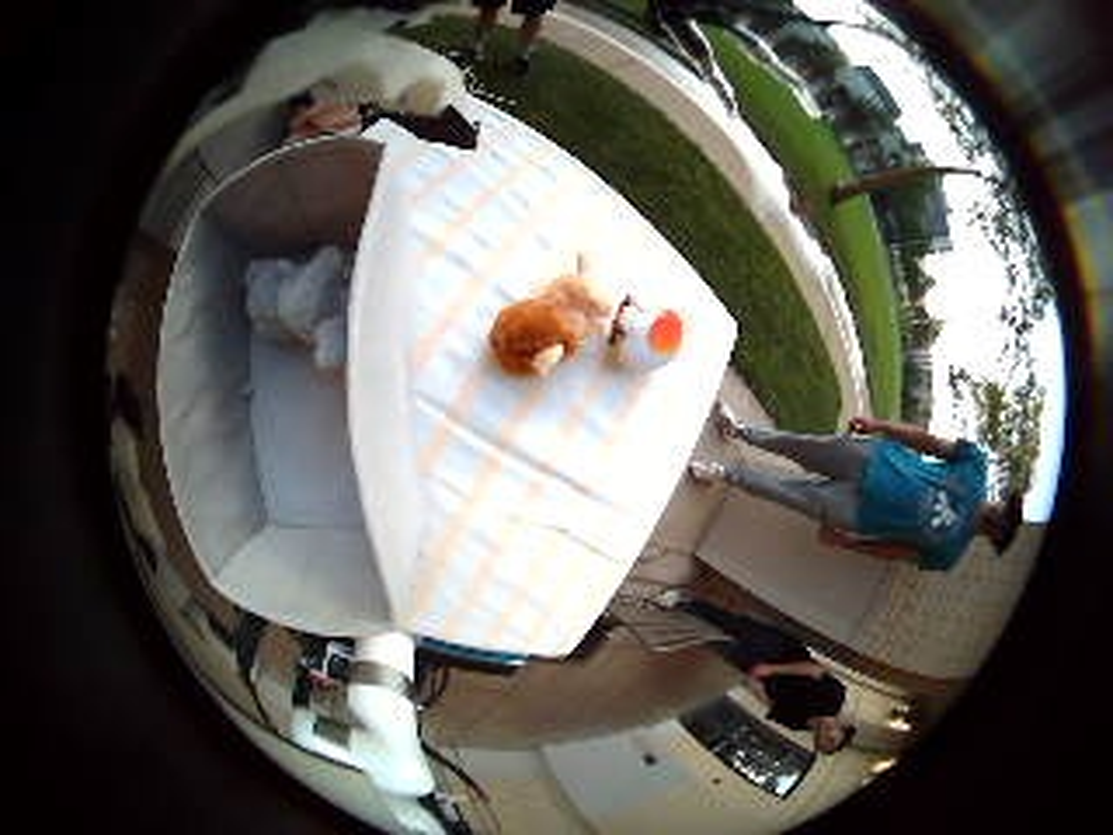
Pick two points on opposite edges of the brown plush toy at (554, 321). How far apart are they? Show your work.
Physical span ≈ 12.5 cm
Opposite edges: (500, 358), (600, 290)
Span in the image = √((600 - 500)² + (358 - 290)²) = 121 px
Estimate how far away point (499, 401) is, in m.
0.294
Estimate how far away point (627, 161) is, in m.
1.237
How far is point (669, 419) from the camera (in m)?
0.401
